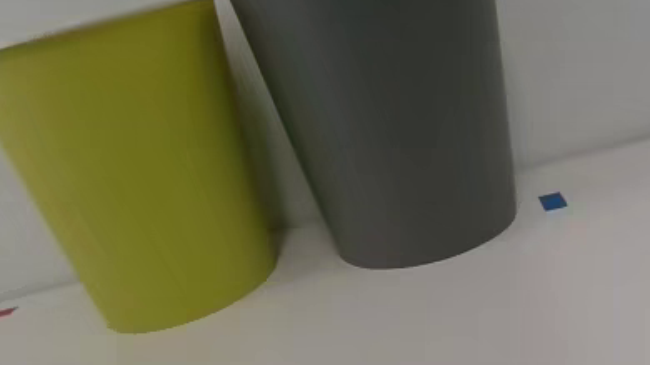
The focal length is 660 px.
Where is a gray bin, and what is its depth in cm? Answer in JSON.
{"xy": [390, 82], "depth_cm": 44.2}
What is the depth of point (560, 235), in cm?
48.1
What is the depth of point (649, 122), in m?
0.632
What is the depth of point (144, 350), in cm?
49.3
